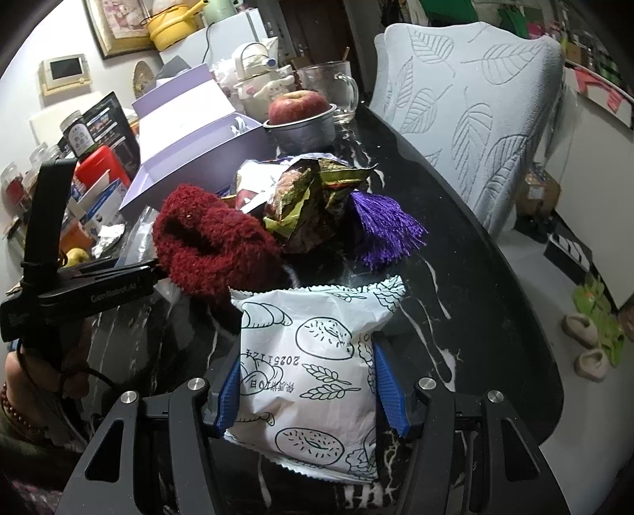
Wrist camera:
<question>Find which of the white bread packet @ (x=317, y=356) and the purple tassel @ (x=384, y=229) lies farther from the camera.</question>
<answer>That's the purple tassel.</answer>
<question>the camera and the fluffy sock @ (x=210, y=245) more than 6 cm apart? Yes or no?</question>
<answer>yes</answer>
<question>Please determine how far apart the purple tassel @ (x=384, y=229) and the fluffy sock @ (x=210, y=245) are.</question>
<answer>Approximately 12.3 cm.</answer>
<question>Give the depth of the point at (x=324, y=124) relative to the camera.</question>
<answer>Approximately 25.8 cm.</answer>
<question>Where along the depth axis is the leaf-patterned chair @ (x=475, y=111), counting from the camera?</question>
<answer>Estimated at 24.5 cm.</answer>
